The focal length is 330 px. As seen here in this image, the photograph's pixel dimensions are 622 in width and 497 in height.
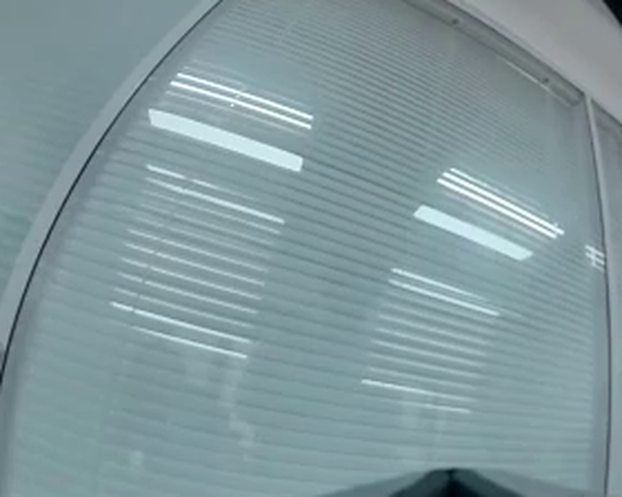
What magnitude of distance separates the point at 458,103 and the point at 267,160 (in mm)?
534

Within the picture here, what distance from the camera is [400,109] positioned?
75.4 cm

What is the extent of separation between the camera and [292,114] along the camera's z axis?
0.691 meters

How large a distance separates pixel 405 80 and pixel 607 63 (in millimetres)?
1590

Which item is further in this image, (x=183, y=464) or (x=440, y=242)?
(x=440, y=242)

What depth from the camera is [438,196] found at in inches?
26.55

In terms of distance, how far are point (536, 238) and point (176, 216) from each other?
2.482ft

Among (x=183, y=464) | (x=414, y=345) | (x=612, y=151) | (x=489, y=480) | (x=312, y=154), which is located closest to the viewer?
(x=489, y=480)

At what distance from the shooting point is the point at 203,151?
62.6 cm

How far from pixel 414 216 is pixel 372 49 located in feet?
1.601

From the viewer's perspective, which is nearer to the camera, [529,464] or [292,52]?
[529,464]

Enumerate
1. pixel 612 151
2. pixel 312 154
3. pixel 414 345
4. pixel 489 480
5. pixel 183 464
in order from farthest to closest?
pixel 612 151
pixel 312 154
pixel 414 345
pixel 183 464
pixel 489 480

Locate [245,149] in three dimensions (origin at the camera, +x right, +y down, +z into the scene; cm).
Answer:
(-12.2, -17.9, 64.1)

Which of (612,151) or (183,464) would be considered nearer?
(183,464)

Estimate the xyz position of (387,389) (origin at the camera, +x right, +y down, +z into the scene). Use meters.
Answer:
(0.114, 0.227, 0.499)

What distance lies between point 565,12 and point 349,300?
2.192 meters

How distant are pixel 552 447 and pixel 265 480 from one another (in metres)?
0.566

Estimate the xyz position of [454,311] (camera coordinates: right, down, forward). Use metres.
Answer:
(0.262, 0.115, 0.574)

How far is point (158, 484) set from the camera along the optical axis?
1.348 feet

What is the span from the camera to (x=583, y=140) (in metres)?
0.906

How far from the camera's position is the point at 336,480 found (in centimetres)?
43.5

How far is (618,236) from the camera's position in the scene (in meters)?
0.782

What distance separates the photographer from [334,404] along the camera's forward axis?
0.481 meters
